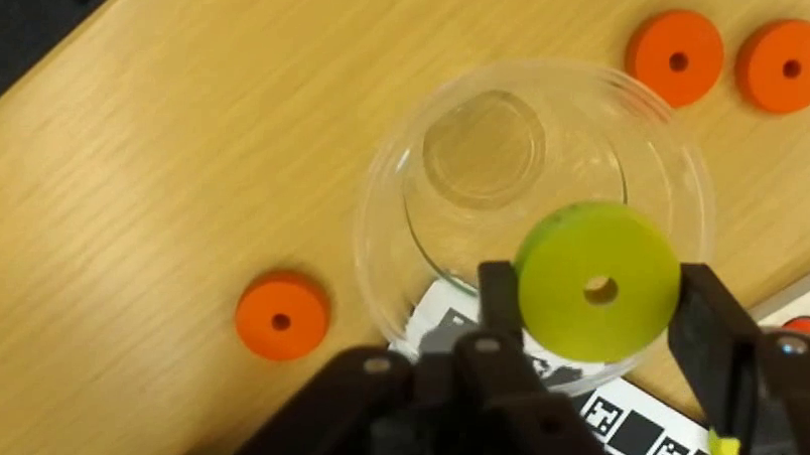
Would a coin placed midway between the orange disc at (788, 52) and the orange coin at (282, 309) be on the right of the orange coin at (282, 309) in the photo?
Yes
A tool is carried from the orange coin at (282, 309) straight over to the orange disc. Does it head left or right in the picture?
Right
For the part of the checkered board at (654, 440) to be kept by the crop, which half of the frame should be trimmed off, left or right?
Left
